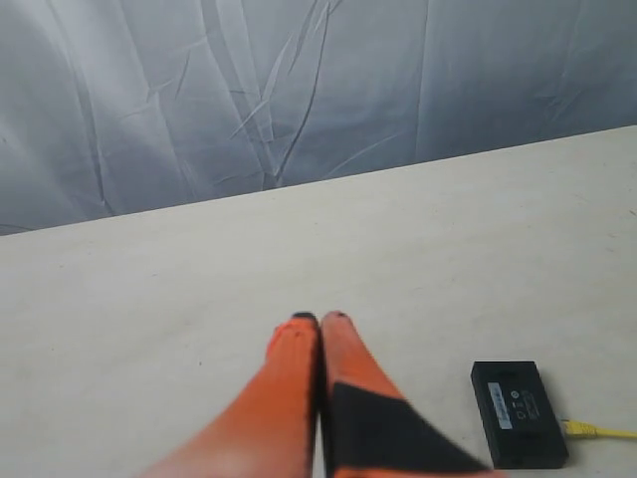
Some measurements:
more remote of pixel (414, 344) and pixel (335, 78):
Pixel (335, 78)
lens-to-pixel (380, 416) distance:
75 mm
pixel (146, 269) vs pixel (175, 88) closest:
Pixel (146, 269)
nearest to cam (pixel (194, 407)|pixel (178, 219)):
Pixel (194, 407)
